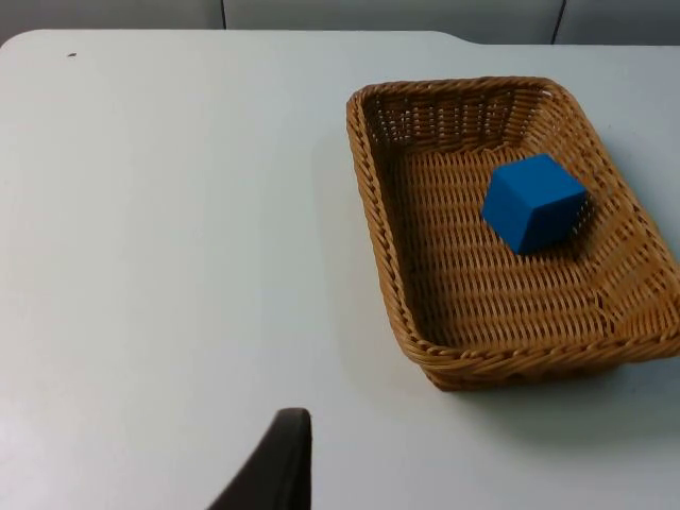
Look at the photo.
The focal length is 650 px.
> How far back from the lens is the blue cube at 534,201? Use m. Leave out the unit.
0.485
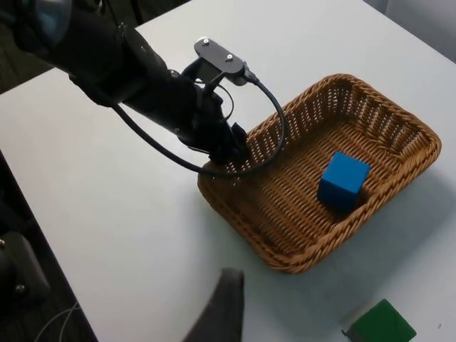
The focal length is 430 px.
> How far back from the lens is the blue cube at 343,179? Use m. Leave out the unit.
0.563
